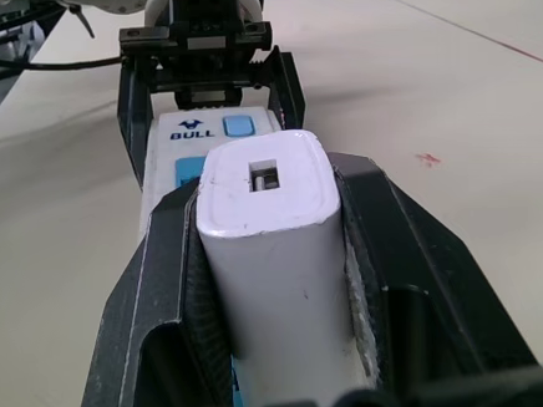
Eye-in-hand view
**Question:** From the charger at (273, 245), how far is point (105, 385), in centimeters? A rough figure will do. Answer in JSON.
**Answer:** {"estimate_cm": 3}

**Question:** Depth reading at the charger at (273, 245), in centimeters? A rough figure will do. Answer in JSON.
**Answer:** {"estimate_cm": 7}

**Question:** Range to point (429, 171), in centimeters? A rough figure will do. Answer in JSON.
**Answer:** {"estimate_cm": 26}

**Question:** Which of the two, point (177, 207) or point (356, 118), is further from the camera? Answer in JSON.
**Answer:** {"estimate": "point (356, 118)"}

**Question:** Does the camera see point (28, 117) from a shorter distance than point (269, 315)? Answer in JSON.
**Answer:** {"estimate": false}

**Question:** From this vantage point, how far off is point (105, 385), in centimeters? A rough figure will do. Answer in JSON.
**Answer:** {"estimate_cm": 6}

